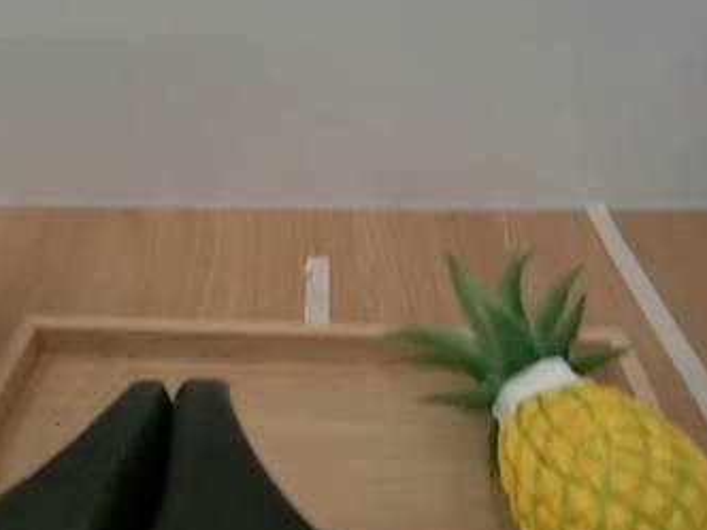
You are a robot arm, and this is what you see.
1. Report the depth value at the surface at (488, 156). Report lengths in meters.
0.481 meters
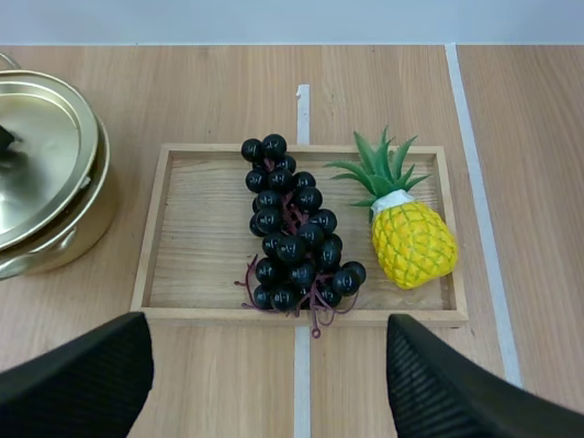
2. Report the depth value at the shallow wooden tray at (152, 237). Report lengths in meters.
0.363 meters
